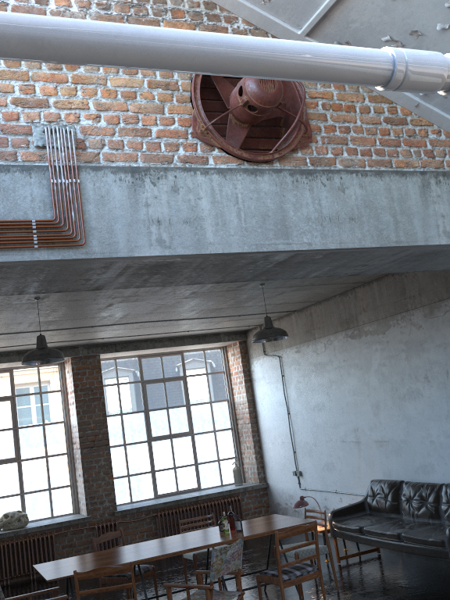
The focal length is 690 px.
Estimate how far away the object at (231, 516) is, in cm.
830.9
